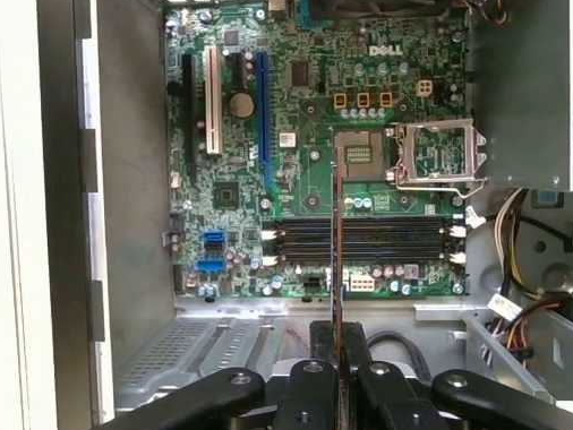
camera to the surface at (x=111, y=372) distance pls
23.8 cm

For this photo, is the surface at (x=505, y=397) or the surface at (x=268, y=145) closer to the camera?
the surface at (x=505, y=397)

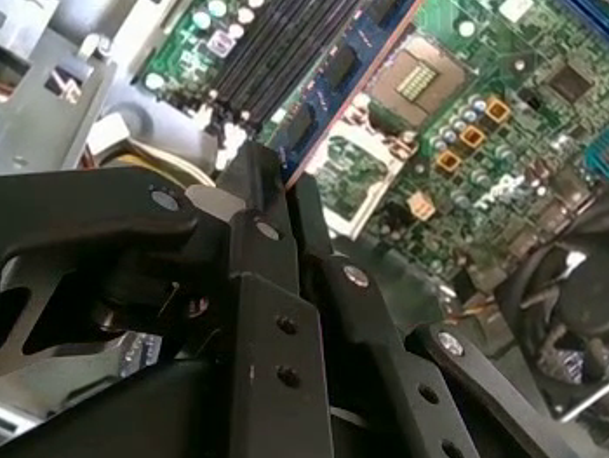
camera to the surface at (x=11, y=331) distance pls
8.9 cm

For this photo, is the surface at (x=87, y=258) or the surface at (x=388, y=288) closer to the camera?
the surface at (x=87, y=258)

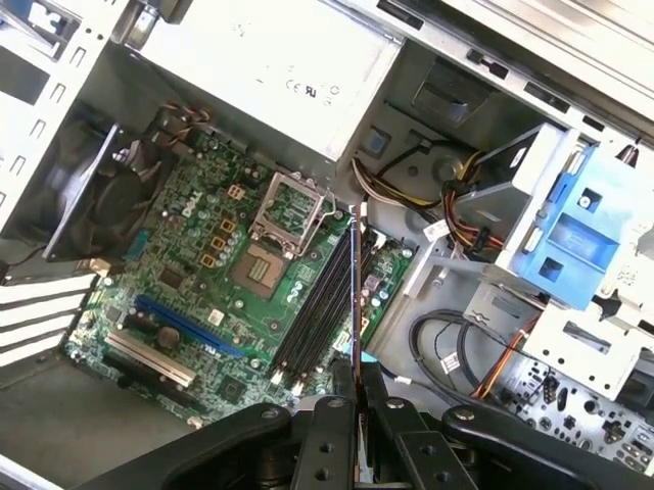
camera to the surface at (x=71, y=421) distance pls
31.0 cm

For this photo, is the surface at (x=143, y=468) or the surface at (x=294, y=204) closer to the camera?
the surface at (x=143, y=468)

